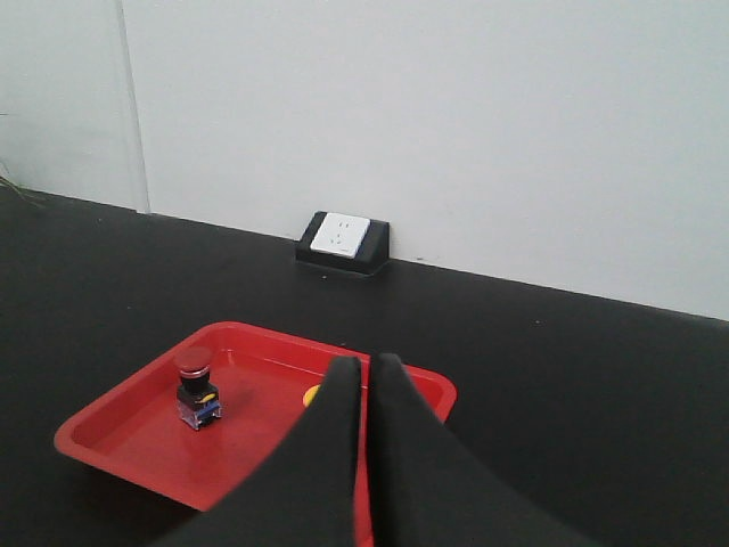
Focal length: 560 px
Along the optical axis, the surface at <111, 303> is offset behind the surface at <79, 358> by 14 cm.
Between the surface at <628, 17> and the surface at <136, 424>, the greater distance from the camera belongs to the surface at <628, 17>.
The surface at <600, 141> lies at roughly 82 cm from the camera.
